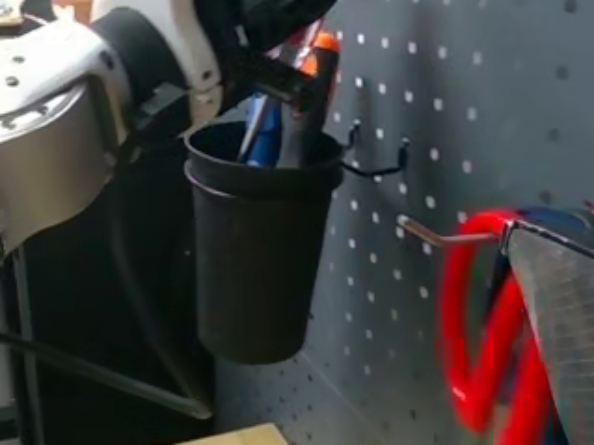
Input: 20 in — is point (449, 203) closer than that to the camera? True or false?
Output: True
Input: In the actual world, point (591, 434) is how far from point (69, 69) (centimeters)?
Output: 18.5 cm
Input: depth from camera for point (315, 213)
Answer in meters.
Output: 0.364 m
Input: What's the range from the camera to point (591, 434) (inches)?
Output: 3.6 in
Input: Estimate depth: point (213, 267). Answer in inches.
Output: 14.8 in
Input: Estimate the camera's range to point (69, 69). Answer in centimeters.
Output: 22.6 cm
